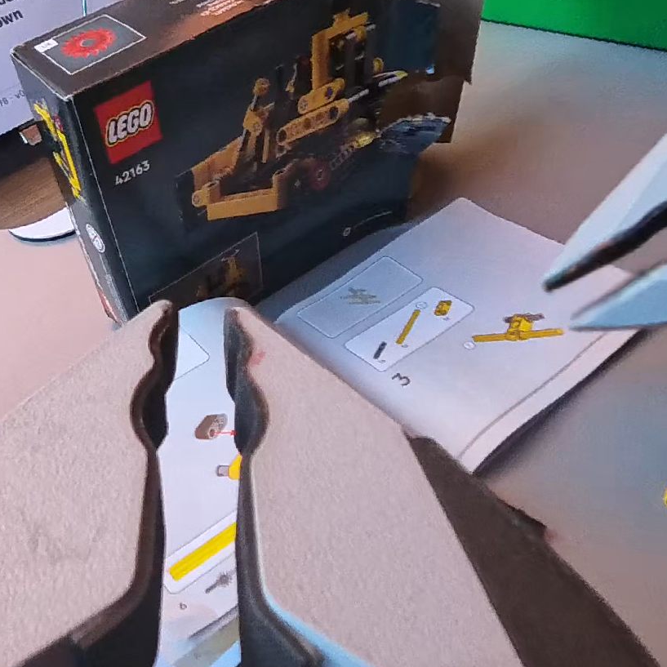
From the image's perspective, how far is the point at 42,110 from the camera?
19.8 cm

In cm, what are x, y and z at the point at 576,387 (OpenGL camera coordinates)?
(8.2, -2.0, -25.6)

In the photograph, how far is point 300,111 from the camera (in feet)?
0.811

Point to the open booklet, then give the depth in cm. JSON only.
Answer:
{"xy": [463, 353], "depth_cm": 26.5}

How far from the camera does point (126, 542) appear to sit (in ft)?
0.242

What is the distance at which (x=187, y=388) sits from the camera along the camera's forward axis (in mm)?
208

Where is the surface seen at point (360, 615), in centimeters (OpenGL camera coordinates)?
(0.2, -3.0, -7.0)

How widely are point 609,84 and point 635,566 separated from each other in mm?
289

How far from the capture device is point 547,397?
24.9 centimetres

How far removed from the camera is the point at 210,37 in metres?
0.201

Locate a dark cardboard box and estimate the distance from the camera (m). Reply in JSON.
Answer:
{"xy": [252, 115], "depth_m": 0.231}

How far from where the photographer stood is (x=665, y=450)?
0.778 ft

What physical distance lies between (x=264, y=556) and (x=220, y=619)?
0.097m

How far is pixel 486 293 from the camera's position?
288mm

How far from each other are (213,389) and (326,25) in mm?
129
